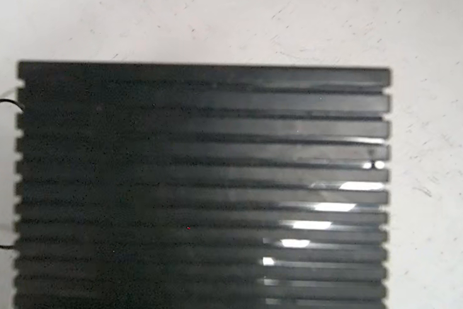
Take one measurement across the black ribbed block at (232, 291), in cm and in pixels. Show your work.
Physical size: about 6.1 cm
Opposite edges: (15, 287), (383, 294)
Size in pixels = sqrt((383 - 15)^2 + (294 - 287)^2) = 368 px
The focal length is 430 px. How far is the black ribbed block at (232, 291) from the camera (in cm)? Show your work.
Depth = focal length * physical size / size in pixels = 430 * 6.1 / 368 = 7.1 cm
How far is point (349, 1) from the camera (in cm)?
26.5
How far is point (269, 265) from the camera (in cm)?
7.0
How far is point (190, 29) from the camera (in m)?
0.264
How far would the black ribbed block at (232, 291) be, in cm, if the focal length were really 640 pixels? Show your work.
Depth = focal length * physical size / size in pixels = 640 * 6.1 / 368 = 10.6 cm
